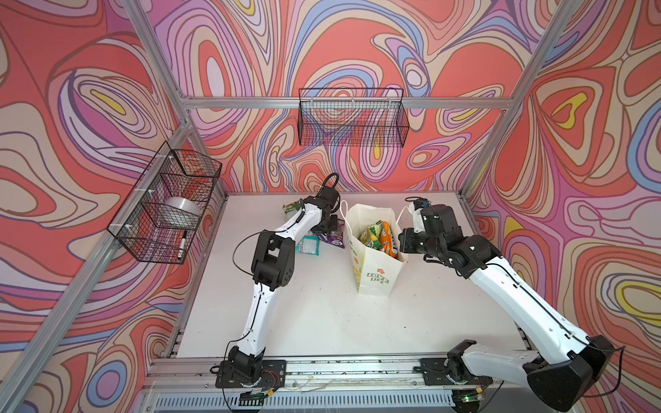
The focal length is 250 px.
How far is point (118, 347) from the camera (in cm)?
64.9
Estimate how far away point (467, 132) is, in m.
1.049
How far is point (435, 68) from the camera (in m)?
0.868
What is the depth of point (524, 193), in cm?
88.3
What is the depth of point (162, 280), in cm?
83.4
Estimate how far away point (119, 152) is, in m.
0.665
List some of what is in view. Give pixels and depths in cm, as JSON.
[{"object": "silver tape roll", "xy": [184, 206], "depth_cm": 74.7}]
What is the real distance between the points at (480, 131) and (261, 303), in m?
1.057
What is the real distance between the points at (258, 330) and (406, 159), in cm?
91.7
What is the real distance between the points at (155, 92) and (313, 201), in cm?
62.4
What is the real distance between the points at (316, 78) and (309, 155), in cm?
31.7
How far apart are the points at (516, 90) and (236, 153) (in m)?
1.110
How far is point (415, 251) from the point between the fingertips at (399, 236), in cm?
10.5
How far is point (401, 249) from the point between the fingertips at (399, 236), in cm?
10.7
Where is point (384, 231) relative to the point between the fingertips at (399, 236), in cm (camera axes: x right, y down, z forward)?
-2.4, -0.8, 10.7
